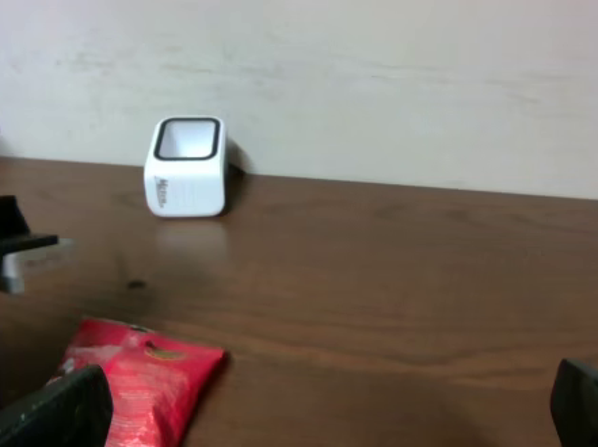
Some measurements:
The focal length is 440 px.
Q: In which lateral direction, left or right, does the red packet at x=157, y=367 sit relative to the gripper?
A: left
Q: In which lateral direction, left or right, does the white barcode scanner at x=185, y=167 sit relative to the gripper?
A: left
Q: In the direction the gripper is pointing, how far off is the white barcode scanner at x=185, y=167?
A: 0.396 meters
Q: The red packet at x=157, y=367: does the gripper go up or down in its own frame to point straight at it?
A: down
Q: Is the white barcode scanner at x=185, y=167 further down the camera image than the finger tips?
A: no
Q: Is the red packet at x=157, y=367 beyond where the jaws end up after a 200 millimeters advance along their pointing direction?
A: no
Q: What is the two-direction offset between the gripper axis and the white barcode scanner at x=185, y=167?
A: left: 0.154 meters; down: 0.053 meters
